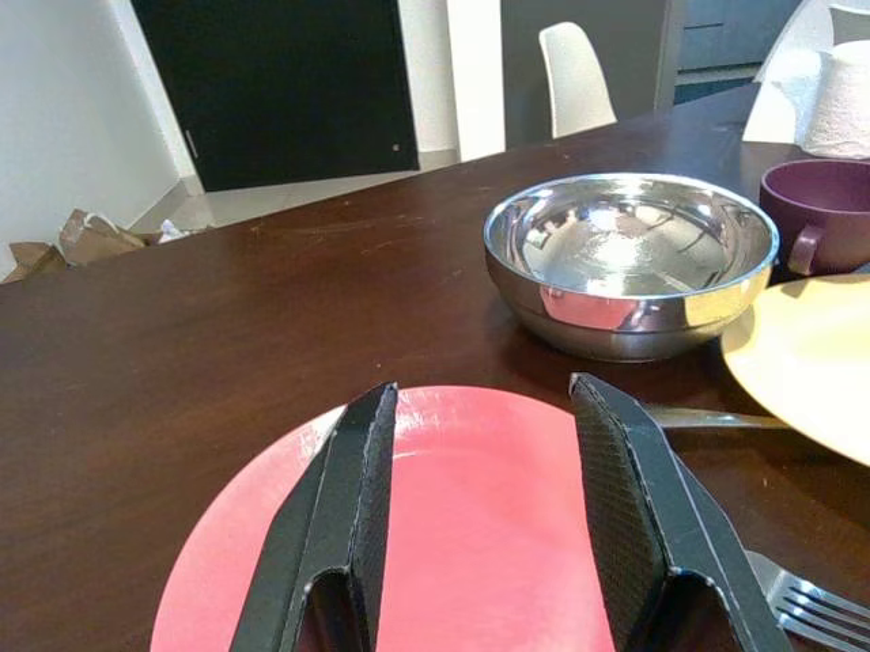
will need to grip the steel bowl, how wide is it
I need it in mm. 147
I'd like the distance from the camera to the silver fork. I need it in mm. 205
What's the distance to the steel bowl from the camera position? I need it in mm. 354
